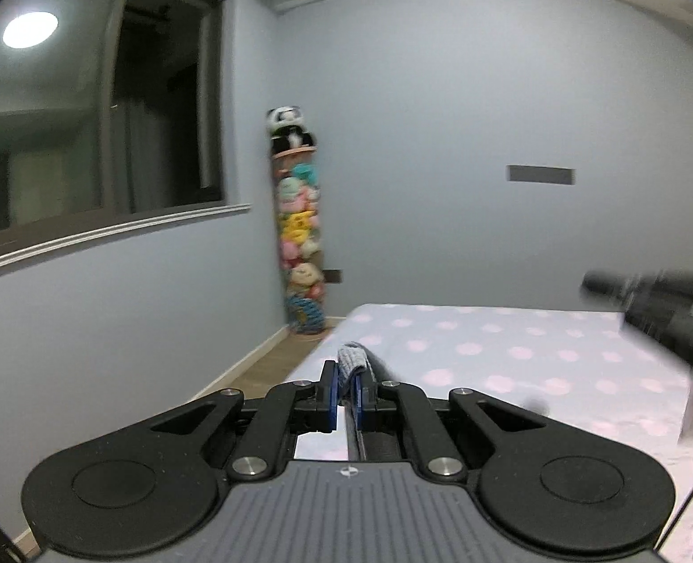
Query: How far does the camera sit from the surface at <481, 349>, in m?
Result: Close to 0.884 m.
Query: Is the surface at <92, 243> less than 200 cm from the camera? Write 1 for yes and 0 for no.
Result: 1
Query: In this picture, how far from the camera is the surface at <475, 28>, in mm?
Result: Maybe 1463 mm.
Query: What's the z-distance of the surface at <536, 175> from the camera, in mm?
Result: I'd say 1562 mm.
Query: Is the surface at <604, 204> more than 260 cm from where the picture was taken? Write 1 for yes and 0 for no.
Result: 0
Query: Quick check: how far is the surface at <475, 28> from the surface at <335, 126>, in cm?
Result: My estimate is 111.1 cm.
